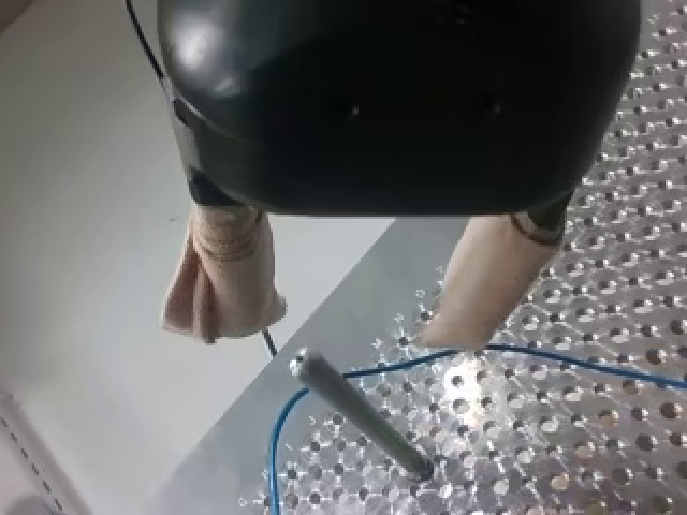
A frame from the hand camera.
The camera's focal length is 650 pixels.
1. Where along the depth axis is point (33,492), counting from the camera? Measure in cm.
approximately 124.5cm
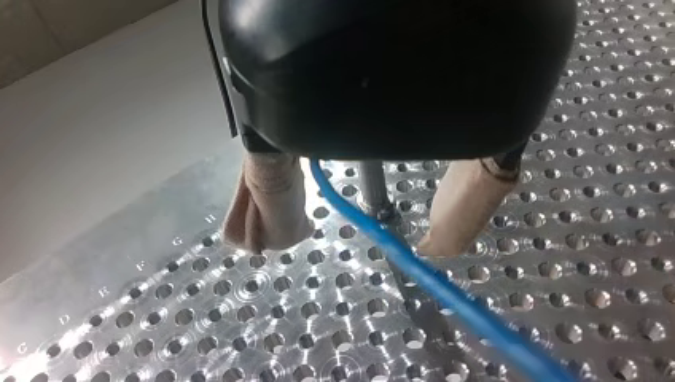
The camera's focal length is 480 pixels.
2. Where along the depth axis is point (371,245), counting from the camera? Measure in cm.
approximately 22.4cm
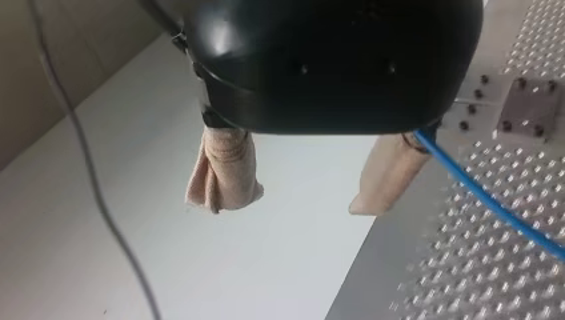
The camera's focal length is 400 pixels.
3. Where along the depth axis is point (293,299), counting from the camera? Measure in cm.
approximately 114.2cm
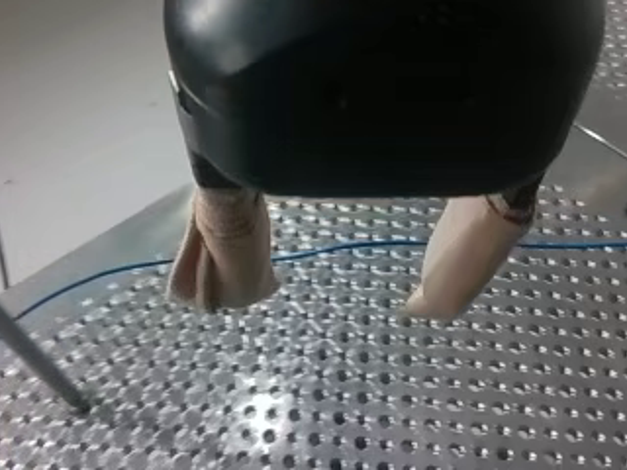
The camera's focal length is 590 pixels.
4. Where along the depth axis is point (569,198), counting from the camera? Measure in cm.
approximately 46.5cm
